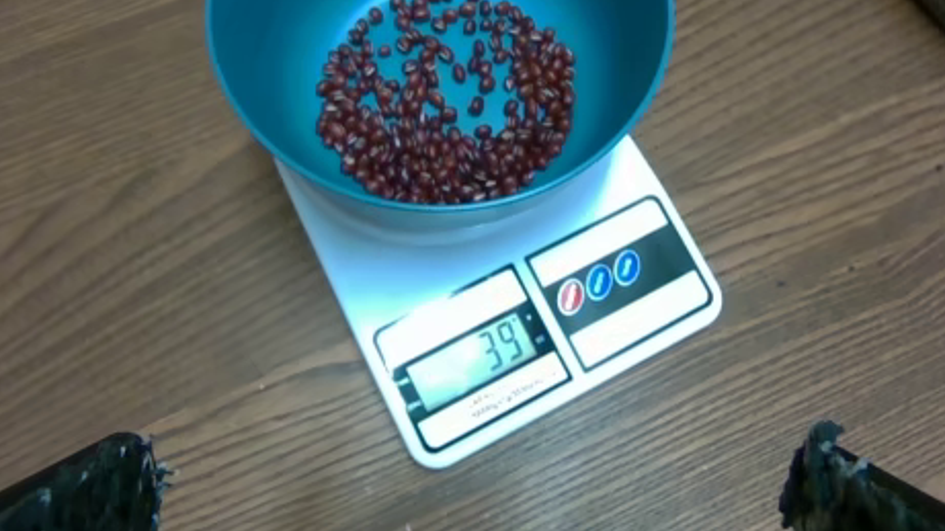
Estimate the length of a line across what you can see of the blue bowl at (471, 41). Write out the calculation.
Physical size ≈ 16.3 cm
Endpoints: (208, 41), (669, 41)
Size in the image = 669 − 208 = 461 px
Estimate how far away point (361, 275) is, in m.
0.29
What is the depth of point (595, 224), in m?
0.30
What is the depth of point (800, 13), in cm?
36.5
